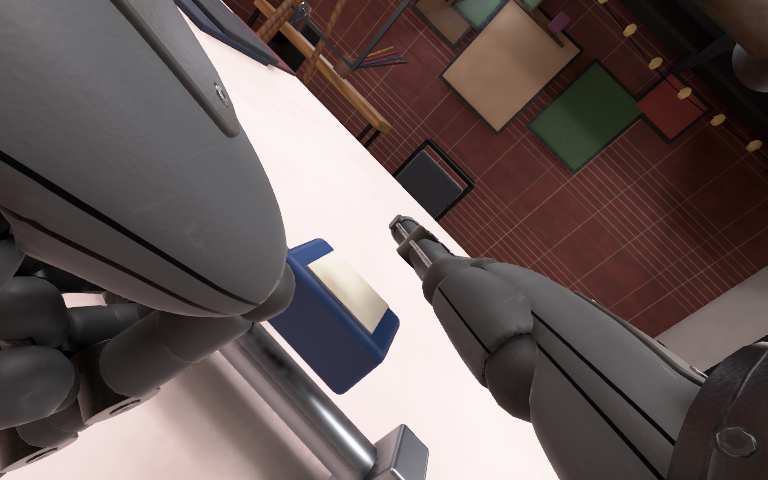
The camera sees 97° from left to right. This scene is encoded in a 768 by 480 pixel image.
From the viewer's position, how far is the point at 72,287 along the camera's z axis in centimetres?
7.7

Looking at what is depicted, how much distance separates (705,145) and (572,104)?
4.532ft

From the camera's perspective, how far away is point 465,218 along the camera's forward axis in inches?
165.03

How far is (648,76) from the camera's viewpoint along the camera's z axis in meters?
3.505

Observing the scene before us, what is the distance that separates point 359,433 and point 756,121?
487.9 centimetres

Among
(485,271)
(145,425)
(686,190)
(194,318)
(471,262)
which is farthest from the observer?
(686,190)

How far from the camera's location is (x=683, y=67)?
10.503ft

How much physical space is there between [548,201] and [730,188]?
172.7 cm

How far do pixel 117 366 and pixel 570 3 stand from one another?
4.730 meters

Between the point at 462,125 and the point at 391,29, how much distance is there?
140.7 centimetres

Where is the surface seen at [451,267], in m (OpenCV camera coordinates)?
(0.021, 0.008, 0.105)

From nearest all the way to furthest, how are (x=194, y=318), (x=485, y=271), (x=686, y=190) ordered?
(x=194, y=318) → (x=485, y=271) → (x=686, y=190)

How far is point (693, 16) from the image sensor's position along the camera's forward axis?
292.1 centimetres

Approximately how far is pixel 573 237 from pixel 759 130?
1.902 meters

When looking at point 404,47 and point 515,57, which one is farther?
point 404,47

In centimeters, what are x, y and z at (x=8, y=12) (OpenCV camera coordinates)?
(-2.5, -1.5, 2.2)

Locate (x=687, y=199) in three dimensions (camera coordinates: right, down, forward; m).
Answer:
(3.225, -0.430, 3.614)

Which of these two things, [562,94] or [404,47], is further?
[404,47]

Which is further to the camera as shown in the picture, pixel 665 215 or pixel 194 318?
pixel 665 215

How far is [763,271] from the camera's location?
353.1 centimetres

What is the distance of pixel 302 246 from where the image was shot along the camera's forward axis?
0.565 feet

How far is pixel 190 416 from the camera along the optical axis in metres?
0.187

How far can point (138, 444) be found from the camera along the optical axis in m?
0.162
